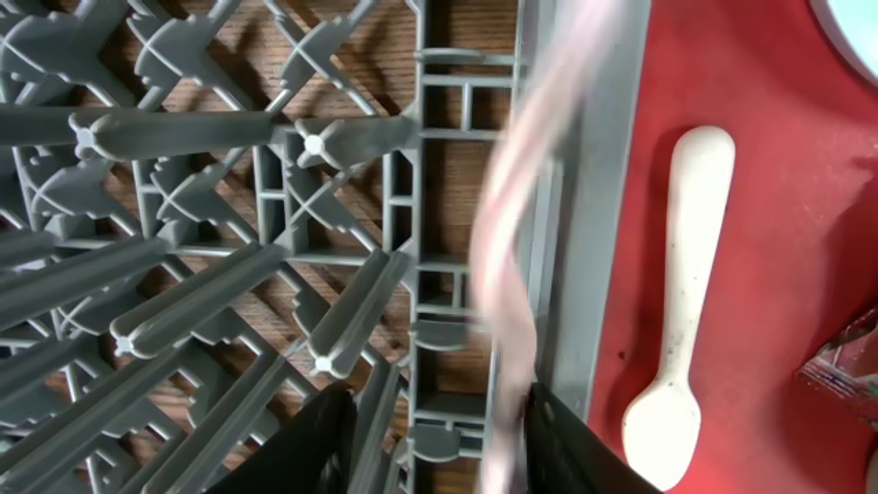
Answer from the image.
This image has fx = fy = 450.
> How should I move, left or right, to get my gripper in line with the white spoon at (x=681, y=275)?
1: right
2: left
1
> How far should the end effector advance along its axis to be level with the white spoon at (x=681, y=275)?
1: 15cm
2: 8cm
2
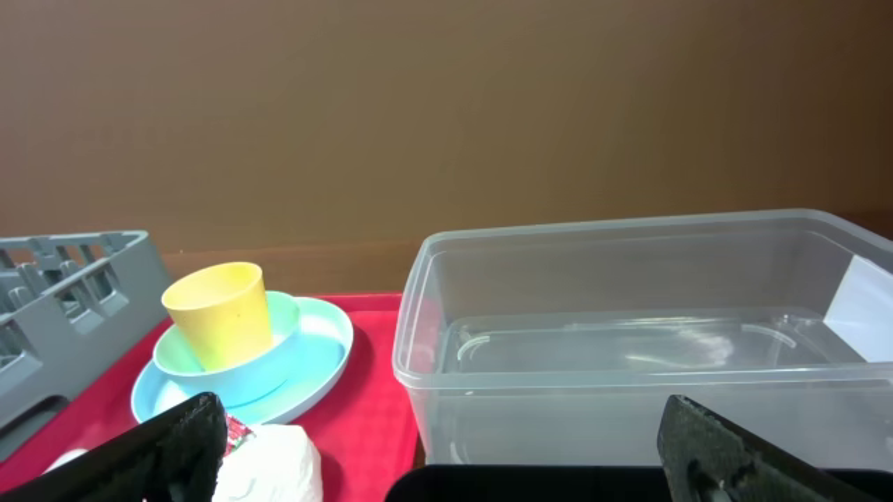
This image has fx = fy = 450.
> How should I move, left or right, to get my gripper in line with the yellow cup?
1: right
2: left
2
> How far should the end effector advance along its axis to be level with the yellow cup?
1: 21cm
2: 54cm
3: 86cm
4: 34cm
1
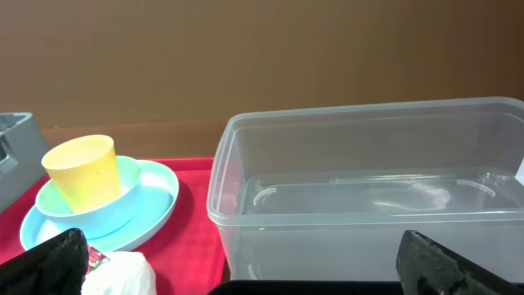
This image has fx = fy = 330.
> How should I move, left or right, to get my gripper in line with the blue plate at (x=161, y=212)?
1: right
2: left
2
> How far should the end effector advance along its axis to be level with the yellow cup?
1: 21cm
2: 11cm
1
